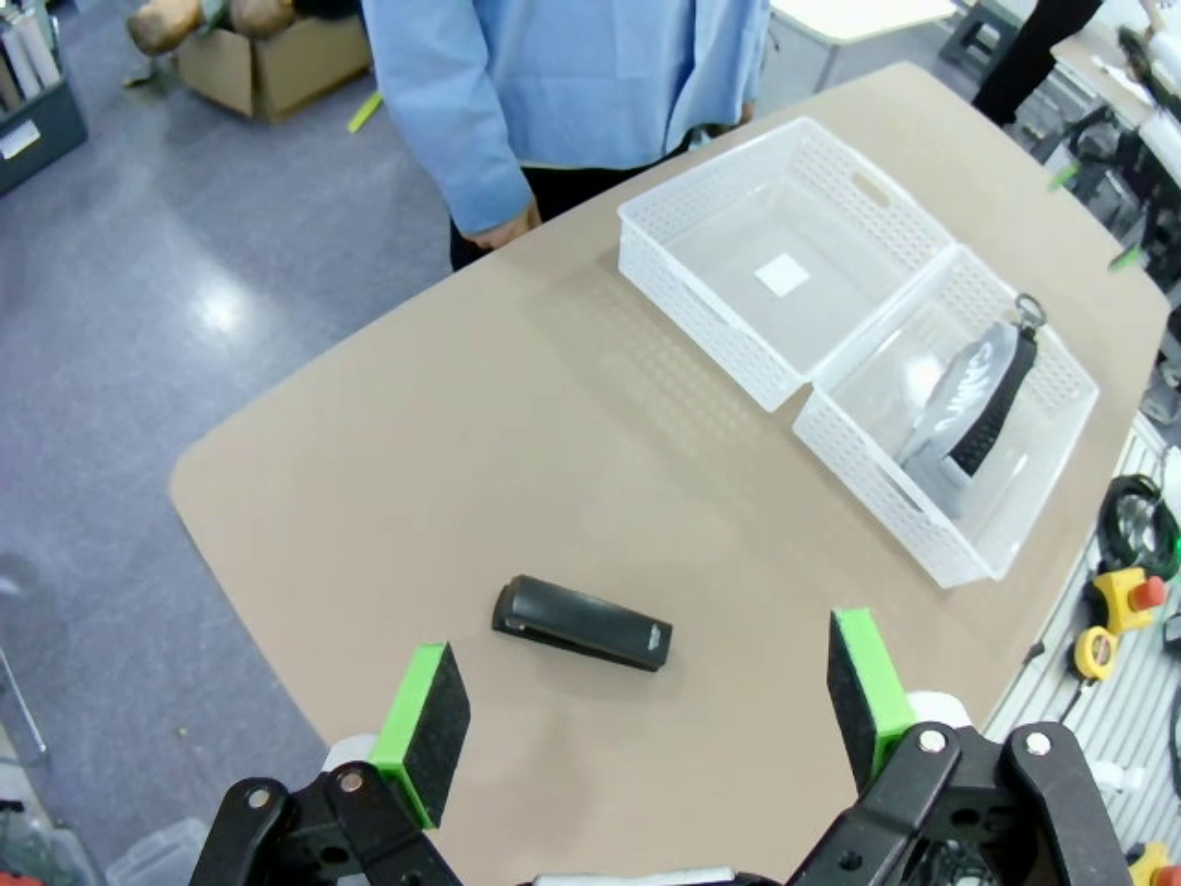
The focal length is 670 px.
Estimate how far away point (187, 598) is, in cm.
124.4
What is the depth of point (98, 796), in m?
1.007
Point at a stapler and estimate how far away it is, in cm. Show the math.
Location: (584, 624)
Edges: (496, 599), (669, 646)
Size in the image = √((669 - 496)² + (646 - 599)²) = 179 px
Actual size ≈ 11.7 cm
Distance = focal length × actual size / size in the image = 670 × 11.7 / 179 = 43.8 cm
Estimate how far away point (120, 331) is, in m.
1.499
